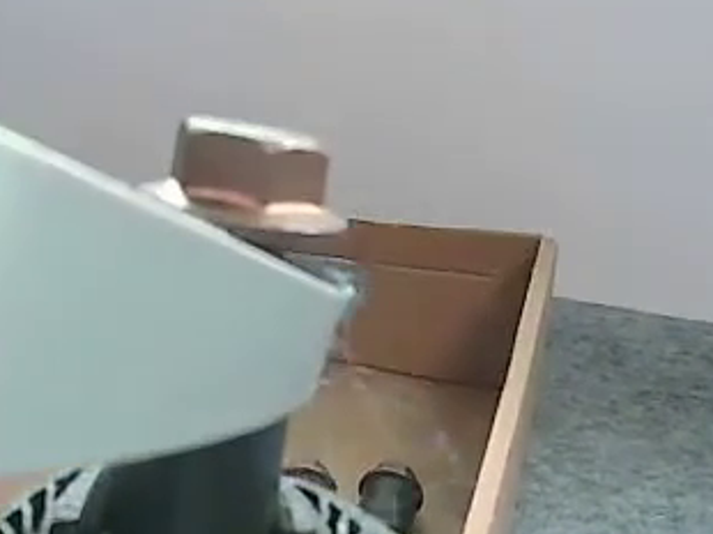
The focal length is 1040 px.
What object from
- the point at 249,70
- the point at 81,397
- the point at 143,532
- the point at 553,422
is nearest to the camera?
the point at 81,397

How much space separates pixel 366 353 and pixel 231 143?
1.059ft

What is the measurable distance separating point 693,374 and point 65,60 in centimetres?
32.1

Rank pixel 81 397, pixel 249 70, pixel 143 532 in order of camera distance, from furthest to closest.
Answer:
pixel 249 70 → pixel 143 532 → pixel 81 397

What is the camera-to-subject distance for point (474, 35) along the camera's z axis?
439 millimetres

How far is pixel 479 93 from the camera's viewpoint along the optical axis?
0.450 meters

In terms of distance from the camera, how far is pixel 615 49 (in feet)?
1.391

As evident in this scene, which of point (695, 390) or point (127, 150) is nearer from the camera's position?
point (695, 390)

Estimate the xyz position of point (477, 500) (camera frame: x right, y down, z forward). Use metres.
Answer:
(0.027, 0.053, 0.239)

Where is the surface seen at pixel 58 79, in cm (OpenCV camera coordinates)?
(-14.8, -9.3, 51.3)

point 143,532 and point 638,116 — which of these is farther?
point 638,116

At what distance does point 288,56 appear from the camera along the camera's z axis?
0.470 metres

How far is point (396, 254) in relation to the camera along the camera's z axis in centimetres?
39.8

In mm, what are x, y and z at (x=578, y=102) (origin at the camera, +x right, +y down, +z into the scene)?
(91, -67, 438)

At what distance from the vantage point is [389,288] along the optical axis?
1.321 feet

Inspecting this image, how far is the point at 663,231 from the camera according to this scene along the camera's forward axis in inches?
17.77

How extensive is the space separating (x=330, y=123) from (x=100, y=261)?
16.48 inches

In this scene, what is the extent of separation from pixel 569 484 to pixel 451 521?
0.048 metres

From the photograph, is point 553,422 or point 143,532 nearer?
point 143,532

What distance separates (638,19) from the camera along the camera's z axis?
41.6 cm

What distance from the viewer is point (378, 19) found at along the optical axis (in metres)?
0.448

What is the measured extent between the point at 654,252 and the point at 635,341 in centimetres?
4.0

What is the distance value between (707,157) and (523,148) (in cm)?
7.3
